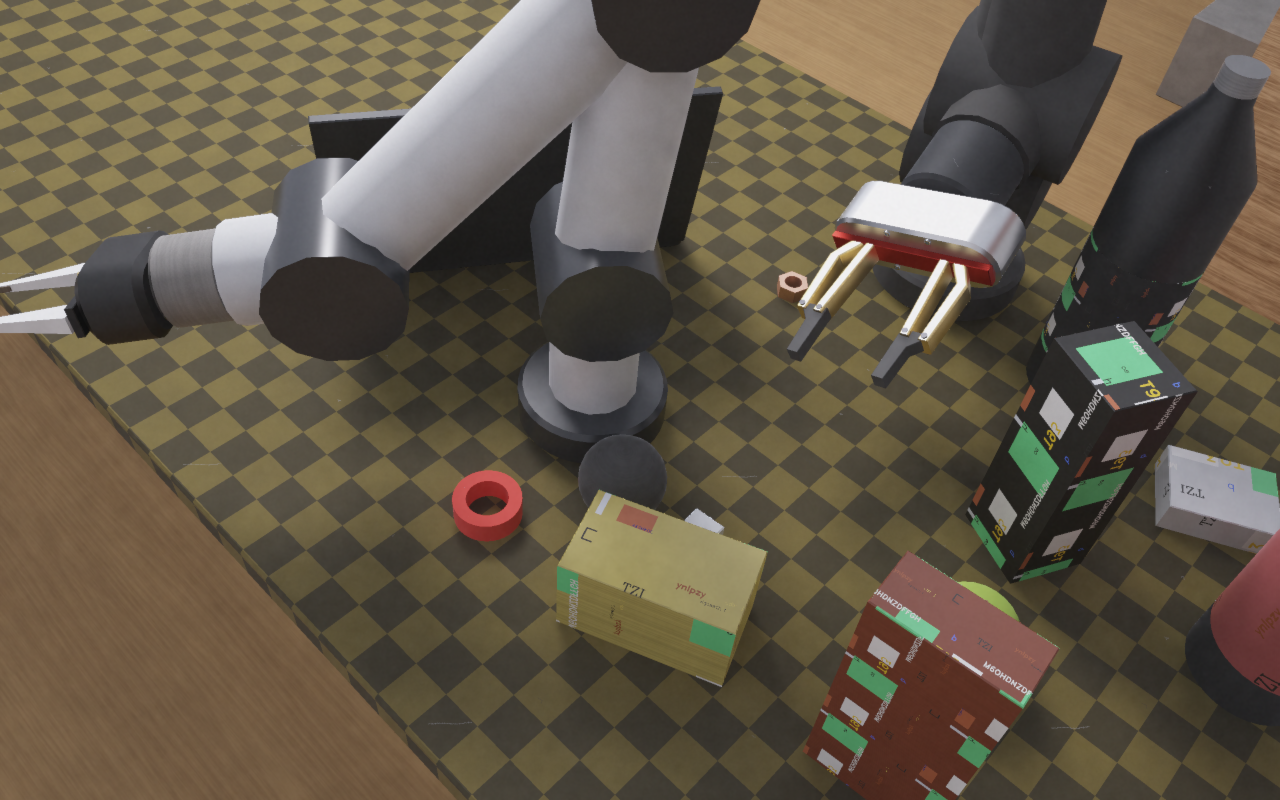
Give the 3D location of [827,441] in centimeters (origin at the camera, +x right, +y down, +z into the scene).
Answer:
(15.5, 3.4, 88.3)

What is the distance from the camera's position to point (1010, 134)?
2.621ft

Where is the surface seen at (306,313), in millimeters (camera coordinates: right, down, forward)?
(-212, -55, 680)

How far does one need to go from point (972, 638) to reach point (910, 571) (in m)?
0.047

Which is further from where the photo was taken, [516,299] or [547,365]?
[516,299]

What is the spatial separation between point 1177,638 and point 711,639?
358mm

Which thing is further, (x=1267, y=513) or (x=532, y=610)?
(x=1267, y=513)

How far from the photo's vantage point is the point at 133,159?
1.067 m

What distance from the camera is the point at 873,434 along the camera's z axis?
0.892 m

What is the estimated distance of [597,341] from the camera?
75.7 centimetres

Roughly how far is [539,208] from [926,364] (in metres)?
0.387

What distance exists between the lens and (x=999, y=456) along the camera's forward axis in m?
0.781

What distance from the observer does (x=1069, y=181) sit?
2326 millimetres

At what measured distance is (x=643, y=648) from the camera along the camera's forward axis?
2.404 feet

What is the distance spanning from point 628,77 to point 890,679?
37.3 centimetres

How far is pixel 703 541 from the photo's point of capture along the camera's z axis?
0.720 meters

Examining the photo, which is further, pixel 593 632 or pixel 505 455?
pixel 505 455
